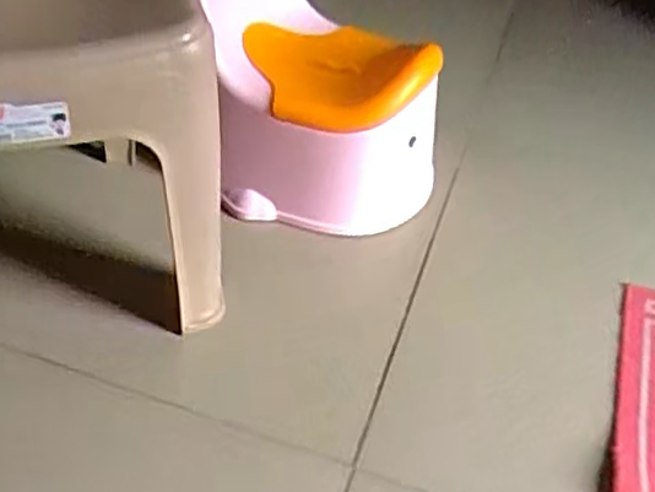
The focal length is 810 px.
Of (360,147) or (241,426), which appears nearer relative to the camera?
(241,426)

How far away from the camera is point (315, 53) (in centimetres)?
100.8

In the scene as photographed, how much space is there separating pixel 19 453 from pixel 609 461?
0.56m

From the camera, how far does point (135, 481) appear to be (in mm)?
765

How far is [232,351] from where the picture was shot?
0.81 metres

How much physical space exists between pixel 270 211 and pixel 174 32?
0.36 m

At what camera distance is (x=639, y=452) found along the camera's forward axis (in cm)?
77.8

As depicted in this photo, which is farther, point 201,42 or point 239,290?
point 239,290

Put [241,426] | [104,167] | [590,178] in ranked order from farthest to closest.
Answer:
[590,178] → [104,167] → [241,426]

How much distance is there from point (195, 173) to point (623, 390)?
495mm

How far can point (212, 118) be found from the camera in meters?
0.73

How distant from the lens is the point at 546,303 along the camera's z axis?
0.94 meters

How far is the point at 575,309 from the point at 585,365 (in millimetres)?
71

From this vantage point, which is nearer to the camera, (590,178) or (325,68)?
(325,68)

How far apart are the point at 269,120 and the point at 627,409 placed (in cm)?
47.5

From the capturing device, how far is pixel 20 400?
798mm

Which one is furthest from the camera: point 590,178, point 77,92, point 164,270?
point 590,178

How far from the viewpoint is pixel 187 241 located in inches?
34.90

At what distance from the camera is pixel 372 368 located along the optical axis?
32.27 inches

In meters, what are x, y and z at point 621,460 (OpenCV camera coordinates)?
(0.271, 0.198, 0.762)

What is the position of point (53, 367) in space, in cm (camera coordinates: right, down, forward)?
(-27.2, 12.0, 80.0)

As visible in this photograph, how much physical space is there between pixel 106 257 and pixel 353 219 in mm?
331

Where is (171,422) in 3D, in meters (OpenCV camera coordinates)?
(-0.149, 0.168, 0.775)
